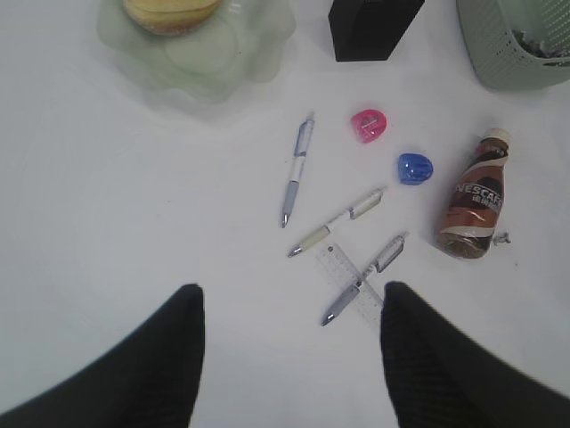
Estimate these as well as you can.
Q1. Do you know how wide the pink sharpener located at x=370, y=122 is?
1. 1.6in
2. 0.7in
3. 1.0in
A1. 1

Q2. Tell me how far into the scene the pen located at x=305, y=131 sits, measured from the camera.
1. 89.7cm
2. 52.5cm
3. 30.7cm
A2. 2

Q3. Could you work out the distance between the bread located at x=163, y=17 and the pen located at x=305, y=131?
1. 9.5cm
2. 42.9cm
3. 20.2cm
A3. 3

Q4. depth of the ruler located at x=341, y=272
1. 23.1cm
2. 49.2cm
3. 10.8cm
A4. 2

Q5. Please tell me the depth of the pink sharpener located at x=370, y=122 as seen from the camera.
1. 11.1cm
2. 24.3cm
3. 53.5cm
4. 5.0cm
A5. 3

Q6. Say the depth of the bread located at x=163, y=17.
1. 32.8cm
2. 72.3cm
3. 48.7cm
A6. 3

